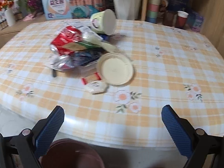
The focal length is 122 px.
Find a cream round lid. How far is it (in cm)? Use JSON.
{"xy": [115, 69], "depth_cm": 33.0}
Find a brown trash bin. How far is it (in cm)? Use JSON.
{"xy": [73, 165], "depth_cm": 49.1}
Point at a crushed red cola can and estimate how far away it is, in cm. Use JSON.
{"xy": [66, 40], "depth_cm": 34.5}
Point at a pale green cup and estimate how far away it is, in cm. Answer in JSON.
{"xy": [104, 21], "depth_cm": 34.5}
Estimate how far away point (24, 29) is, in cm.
62.5
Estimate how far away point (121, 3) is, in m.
0.580
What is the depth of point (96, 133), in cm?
21.9
